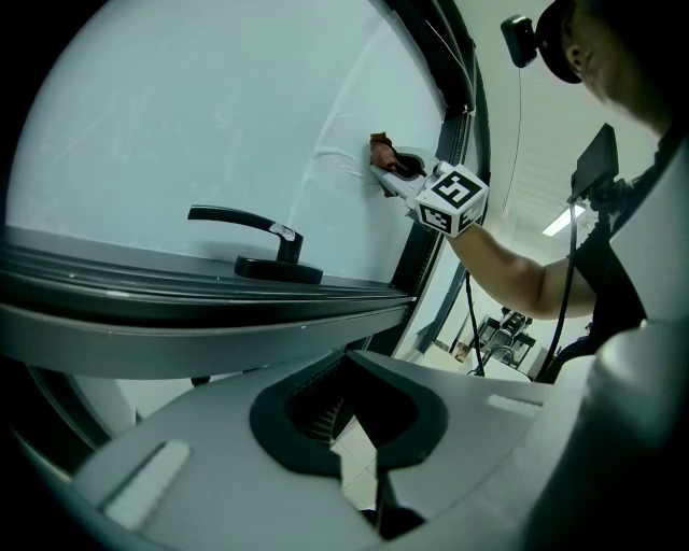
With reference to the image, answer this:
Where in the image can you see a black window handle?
(289, 250)

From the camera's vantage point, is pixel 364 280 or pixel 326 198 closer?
pixel 326 198

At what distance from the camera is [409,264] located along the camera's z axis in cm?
50.3

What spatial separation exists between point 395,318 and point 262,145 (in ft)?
1.66

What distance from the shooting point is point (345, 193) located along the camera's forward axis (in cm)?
27.1

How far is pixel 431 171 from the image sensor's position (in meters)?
0.23

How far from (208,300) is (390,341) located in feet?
1.92

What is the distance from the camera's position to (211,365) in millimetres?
133

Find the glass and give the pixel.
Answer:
(194, 130)

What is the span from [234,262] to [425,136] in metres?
0.59

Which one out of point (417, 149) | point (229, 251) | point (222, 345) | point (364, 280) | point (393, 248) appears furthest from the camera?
point (393, 248)

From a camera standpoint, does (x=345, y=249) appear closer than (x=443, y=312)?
Yes

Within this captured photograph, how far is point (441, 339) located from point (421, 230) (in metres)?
3.36

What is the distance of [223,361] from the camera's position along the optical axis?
14.3 cm

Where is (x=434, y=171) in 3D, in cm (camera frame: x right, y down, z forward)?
(14.3, -16.6, 21.8)

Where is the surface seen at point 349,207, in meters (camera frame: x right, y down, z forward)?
(0.007, -0.124, 0.288)

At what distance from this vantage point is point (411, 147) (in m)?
0.24

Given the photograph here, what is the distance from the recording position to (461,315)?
2773 millimetres

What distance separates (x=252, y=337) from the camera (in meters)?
0.16
